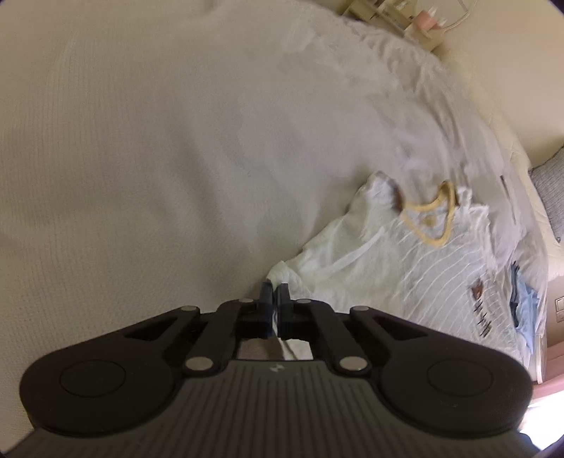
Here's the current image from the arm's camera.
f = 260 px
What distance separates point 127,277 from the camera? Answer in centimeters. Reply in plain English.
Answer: The z-distance from the camera to point 127,277 is 13.7 centimeters.
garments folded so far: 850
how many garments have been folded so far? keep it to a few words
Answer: 850 garments
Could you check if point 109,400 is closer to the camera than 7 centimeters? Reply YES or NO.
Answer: YES
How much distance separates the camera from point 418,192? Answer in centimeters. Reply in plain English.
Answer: From where the picture was taken, point 418,192 is about 39.5 centimeters away.
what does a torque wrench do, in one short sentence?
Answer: it tightens a bolt or nut to a set amount of torque.
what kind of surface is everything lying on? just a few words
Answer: a pale, sheet-covered bed
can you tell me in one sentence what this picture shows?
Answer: a black gripper is reaching toward a white shirt with a yellow collar that's lying on a pale sheet.
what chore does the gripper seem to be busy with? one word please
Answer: folding
